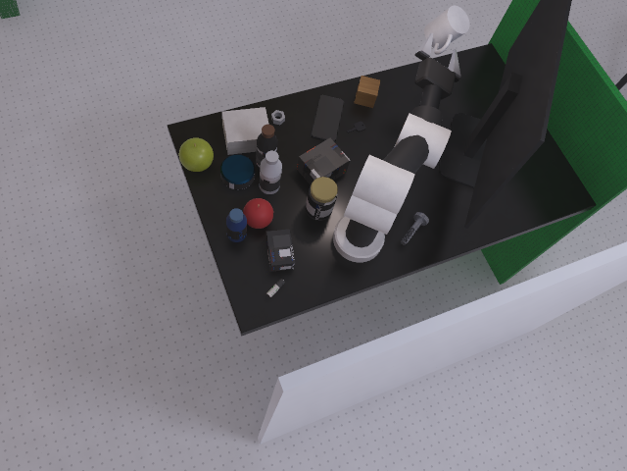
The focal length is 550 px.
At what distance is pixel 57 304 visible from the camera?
1810 millimetres

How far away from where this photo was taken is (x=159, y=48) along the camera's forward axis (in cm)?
228.5

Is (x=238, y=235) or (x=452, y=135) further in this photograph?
(x=452, y=135)

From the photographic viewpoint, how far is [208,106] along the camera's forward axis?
219.7 cm

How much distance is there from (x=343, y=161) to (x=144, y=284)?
89.4 centimetres

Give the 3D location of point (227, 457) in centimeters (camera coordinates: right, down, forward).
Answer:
(-26.1, 67.5, 168.3)

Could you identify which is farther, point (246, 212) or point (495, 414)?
point (495, 414)

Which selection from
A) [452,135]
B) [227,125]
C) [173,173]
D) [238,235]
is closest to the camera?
[238,235]

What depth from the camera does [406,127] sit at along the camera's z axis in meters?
1.201

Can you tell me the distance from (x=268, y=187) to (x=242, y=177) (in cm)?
6.9

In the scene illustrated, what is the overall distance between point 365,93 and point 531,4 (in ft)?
1.643

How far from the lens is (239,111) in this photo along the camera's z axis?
1389mm

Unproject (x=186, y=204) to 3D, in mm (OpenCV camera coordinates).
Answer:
(-462, -112, 2011)

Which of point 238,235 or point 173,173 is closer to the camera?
point 238,235

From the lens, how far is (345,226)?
4.321ft

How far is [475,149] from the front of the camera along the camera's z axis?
1.437 meters

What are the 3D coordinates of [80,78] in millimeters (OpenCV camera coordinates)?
(-918, -620, 2180)

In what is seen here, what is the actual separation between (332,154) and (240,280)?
38.3cm

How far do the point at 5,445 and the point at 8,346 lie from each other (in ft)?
0.971

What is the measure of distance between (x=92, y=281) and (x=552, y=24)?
154.3cm

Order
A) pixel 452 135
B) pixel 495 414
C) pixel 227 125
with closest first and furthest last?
pixel 227 125, pixel 452 135, pixel 495 414

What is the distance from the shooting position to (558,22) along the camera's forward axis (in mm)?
1116

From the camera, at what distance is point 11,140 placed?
2.033 meters
